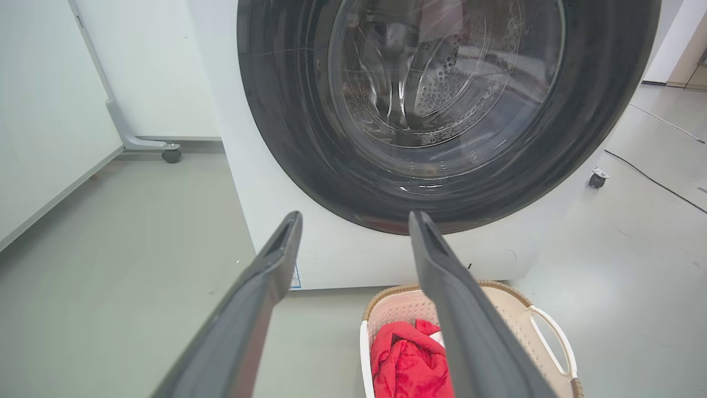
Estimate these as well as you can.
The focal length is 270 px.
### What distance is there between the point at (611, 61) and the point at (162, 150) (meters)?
1.358 m

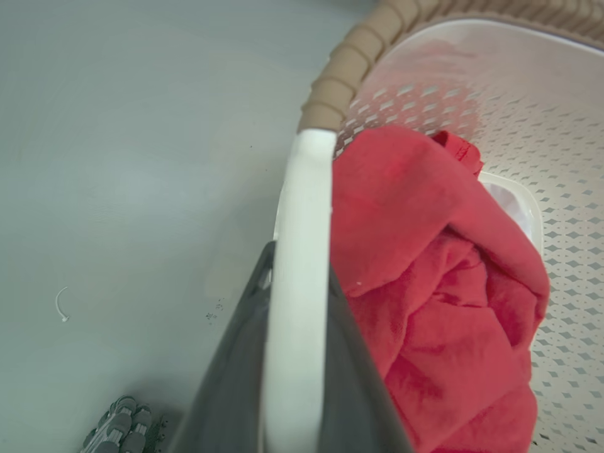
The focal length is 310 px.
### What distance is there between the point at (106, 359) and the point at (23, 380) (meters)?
0.063 m

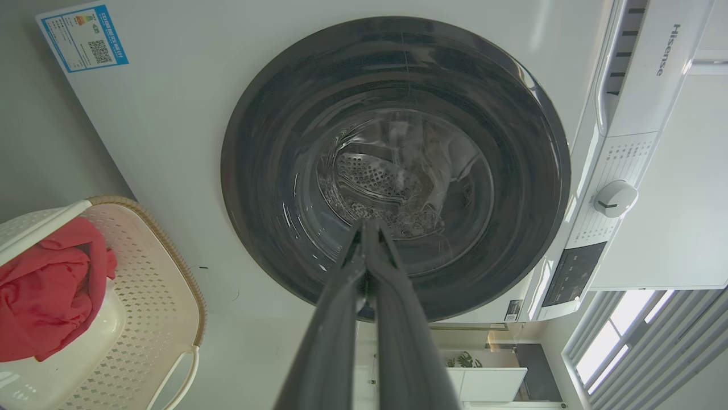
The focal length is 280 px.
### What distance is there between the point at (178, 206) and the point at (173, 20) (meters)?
0.271 m

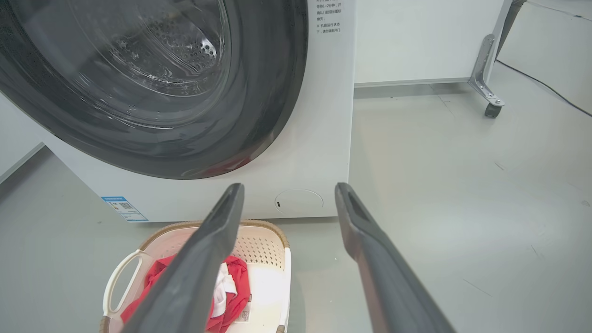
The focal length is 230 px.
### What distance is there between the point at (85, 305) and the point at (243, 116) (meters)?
0.590 m

